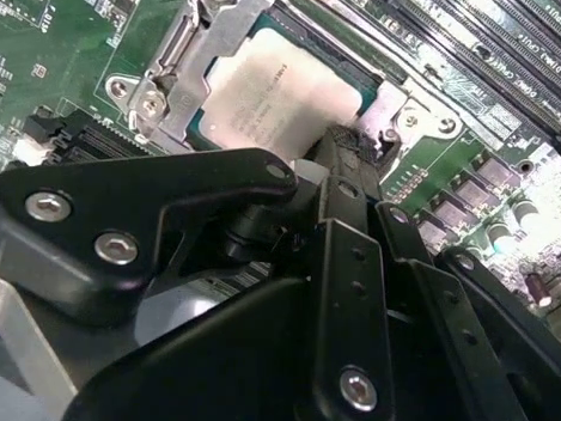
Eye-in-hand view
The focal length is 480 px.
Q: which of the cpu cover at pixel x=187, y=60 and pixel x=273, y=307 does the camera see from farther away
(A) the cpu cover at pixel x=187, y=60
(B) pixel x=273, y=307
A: A
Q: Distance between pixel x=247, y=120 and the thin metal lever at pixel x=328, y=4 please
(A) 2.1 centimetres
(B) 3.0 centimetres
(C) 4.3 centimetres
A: C
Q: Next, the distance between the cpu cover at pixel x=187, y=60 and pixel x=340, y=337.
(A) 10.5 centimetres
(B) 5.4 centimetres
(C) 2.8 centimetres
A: A
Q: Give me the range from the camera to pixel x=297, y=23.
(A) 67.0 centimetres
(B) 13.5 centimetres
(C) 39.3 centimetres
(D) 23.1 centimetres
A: B
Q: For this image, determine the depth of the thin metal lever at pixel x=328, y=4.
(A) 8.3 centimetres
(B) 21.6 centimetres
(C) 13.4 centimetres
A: C
